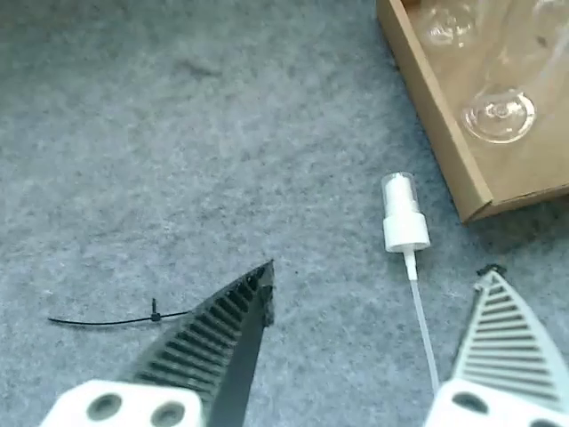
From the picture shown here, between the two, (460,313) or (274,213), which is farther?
(274,213)

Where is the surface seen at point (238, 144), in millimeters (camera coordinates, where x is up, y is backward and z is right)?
(44, -259, -29)

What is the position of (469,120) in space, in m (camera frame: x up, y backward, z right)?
(0.053, -0.232, 0.107)

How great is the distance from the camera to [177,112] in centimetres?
27.5

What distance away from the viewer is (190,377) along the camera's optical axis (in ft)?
0.284

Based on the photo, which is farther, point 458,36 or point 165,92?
point 165,92

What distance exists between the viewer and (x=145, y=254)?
0.835 feet

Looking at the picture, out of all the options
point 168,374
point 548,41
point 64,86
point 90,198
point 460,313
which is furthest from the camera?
point 64,86

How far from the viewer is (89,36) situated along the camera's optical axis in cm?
30.8

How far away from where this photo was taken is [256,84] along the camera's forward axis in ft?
0.878

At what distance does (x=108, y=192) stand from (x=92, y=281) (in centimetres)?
5.9

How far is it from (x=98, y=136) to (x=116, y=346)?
143 millimetres

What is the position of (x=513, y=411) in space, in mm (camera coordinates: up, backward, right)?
(-33, -68, 39)

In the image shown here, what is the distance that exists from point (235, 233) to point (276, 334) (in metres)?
0.065

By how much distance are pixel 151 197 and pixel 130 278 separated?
0.054 metres

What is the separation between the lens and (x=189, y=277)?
9.65 inches

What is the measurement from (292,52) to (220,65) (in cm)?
5.0

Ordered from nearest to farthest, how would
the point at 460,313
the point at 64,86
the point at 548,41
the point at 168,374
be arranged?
the point at 168,374, the point at 460,313, the point at 548,41, the point at 64,86

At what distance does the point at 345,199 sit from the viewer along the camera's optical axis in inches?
9.34

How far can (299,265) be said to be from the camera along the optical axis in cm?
23.4

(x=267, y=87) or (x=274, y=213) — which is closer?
(x=274, y=213)

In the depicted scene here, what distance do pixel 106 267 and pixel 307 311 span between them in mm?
132

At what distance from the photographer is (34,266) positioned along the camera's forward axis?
0.269 metres
